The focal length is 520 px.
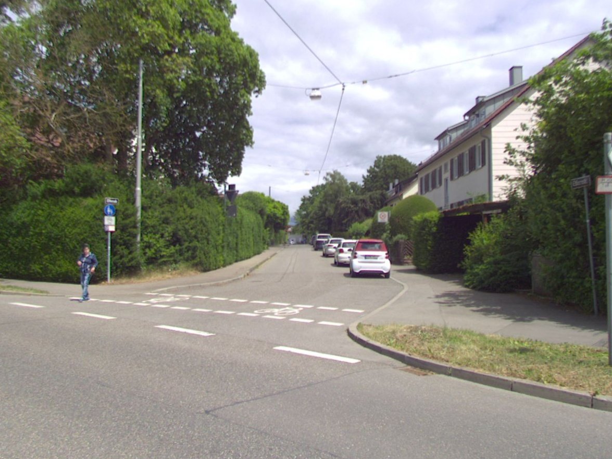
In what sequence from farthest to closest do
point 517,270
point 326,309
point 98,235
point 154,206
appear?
point 154,206 → point 98,235 → point 517,270 → point 326,309

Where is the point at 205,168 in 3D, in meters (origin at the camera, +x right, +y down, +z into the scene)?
(-4.94, -2.94, 25.36)

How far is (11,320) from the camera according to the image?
9958mm

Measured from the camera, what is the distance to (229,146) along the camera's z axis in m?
26.6

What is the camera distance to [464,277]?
19.5 m

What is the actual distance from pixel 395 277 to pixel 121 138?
1449cm

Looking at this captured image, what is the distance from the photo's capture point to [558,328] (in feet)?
31.1

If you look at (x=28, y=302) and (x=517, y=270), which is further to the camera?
(x=517, y=270)

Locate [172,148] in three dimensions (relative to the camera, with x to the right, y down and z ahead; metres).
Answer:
(-7.06, -4.14, 27.05)

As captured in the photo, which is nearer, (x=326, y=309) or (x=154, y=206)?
(x=326, y=309)

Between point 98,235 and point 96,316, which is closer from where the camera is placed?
point 96,316

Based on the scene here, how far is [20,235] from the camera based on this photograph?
21.2 metres

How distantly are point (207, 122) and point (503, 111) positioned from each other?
15.5 m

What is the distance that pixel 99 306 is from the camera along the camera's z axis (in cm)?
1276

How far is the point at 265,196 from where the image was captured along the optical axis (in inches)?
2352

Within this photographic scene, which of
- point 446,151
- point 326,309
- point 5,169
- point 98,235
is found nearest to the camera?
point 326,309

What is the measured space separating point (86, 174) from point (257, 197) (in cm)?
3084

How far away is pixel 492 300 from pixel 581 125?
4450 millimetres

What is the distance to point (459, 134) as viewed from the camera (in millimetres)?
37920

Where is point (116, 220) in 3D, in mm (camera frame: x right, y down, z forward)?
(-7061, -320, 19073)

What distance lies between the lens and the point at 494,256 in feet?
52.9

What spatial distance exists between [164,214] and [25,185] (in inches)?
292

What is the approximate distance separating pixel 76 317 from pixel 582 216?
10910mm
